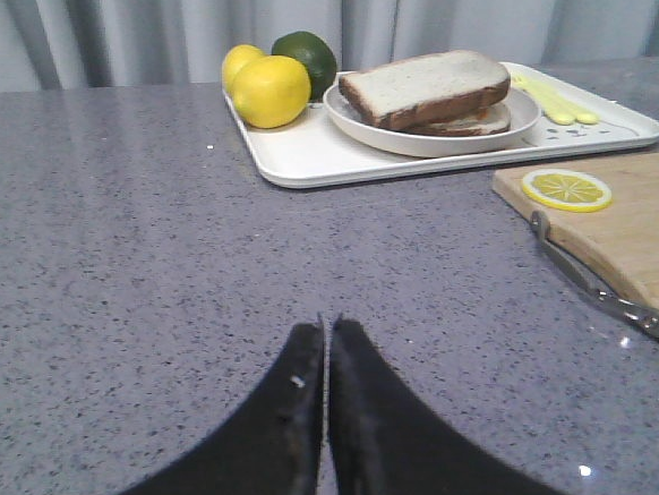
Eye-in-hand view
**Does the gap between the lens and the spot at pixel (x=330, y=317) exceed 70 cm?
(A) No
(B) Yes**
A

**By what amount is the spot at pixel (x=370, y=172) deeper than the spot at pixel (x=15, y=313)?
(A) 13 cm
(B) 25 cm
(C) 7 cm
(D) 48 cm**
A

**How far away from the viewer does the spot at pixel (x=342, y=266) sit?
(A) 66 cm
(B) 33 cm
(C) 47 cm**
B

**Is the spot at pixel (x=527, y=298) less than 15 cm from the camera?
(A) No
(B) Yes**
A

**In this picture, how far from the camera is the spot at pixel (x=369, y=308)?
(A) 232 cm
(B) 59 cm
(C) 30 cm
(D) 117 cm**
C

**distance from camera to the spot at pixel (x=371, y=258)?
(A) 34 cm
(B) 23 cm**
A

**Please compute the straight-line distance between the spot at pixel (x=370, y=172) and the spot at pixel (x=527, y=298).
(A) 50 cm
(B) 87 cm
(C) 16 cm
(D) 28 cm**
C

